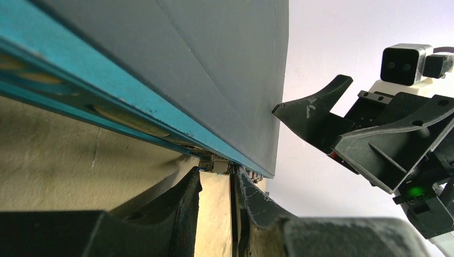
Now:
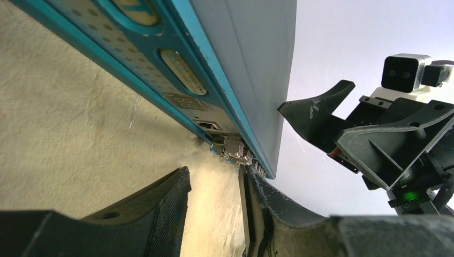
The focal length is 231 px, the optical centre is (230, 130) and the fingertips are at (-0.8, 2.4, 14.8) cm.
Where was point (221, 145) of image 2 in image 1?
[208, 163]
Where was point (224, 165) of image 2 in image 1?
[216, 175]
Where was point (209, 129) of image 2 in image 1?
[192, 148]
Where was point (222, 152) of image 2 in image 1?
[210, 169]
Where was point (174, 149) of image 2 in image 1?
[155, 175]
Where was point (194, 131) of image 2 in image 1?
[177, 150]
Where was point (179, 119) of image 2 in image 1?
[156, 143]
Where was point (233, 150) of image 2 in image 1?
[221, 168]
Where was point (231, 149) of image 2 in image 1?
[219, 168]
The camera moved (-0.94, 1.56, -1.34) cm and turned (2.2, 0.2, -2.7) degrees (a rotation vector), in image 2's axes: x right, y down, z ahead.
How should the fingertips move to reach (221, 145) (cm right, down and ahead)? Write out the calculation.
Match in image 1: (208, 163)
Lens distortion: small
With the camera's turn undone = (208, 163) rotated by (-2.2, -0.2, 2.7) degrees = (205, 171)
Disparity in y = 171 − 145 = 26 px
Pixels from centre = 171 − 130 = 41 px
Depth = (focal length × move down − pixels from centre × move ahead) / disparity = (231 × 1.56 − 41 × (-1.34)) / 26 = (360.36 − (-54.94)) / 26 = 415.3 / 26 = 16.0 cm
Right of the camera = (x − centre x) × depth / focal length = (221 − 230) × 16.0 / 231 = -0.6 cm
Down from the camera = (y − centre y) × depth / focal length = (145 − 130) × 16.0 / 231 = 1.0 cm
Offset = (right, down, depth) − fingertips = (-0.6, 1.0, 16.0) − (-0.8, 2.4, 14.8) = (0.2, -1.4, 1.2) cm
Between the fingers? no
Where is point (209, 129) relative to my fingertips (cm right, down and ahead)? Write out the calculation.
Match in image 1: (192, 148)
Lens distortion: small
With the camera's turn undone = (192, 148) rotated by (-2.2, -0.2, 2.7) degrees = (190, 155)
Disparity in y = 155 − 129 = 26 px
Pixels from centre = 155 − 130 = 25 px
Depth = (focal length × move down − pixels from centre × move ahead) / disparity = (231 × 1.56 − 25 × (-1.34)) / 26 = (360.36 − (-33.5)) / 26 = 393.86 / 26 = 15.1 cm
Right of the camera = (x − centre x) × depth / focal length = (209 − 230) × 15.1 / 231 = -1.4 cm
Down from the camera = (y − centre y) × depth / focal length = (129 − 130) × 15.1 / 231 = -0.1 cm
Offset = (right, down, depth) − fingertips = (-1.4, -0.1, 15.1) − (-0.8, 2.4, 14.8) = (-0.6, -2.5, 0.3) cm
Between the fingers? no
